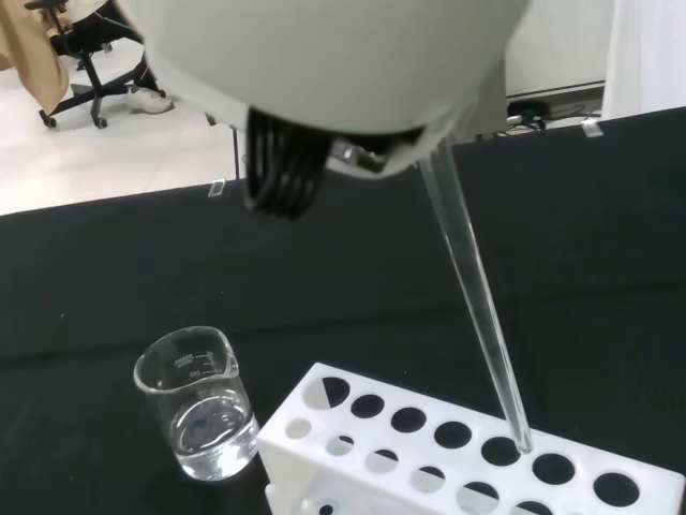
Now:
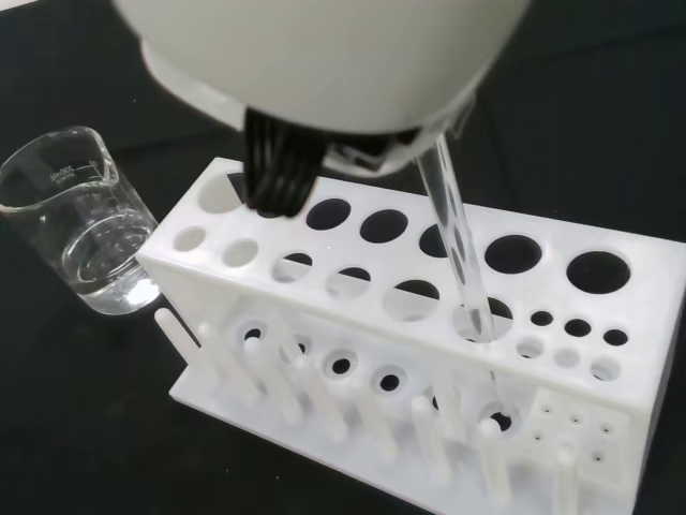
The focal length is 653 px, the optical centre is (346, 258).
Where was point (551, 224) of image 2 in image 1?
[580, 448]
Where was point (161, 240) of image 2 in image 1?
[275, 427]
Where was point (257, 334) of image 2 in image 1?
[330, 510]
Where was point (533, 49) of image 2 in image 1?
[554, 287]
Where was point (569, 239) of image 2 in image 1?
[594, 461]
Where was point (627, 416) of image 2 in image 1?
out of view
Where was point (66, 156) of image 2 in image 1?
[193, 347]
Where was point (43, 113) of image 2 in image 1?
[142, 294]
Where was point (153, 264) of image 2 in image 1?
[269, 447]
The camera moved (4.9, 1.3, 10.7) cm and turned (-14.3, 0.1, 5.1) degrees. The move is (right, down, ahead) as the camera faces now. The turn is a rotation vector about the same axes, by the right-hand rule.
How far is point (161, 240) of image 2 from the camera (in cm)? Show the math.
Same point in image 1: (275, 427)
Lens distortion: small
With the camera's turn undone = (275, 427) rotated by (14.3, -0.1, -5.1) degrees = (284, 266)
Shift in x = 284 − 161 = 123 px
Pixels from centre = 284 − 346 = -62 px
Depth = (focal length × move right − pixels from centre × move ahead) / shift = (653 × 4.9 − (-62) × 10.7) / 123 = (3199.7 − (-663.4)) / 123 = 3863.1 / 123 = 31.4 cm
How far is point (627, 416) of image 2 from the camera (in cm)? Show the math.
Same point in image 1: out of view, so can't triangulate
Depth ≈ 21.4 cm
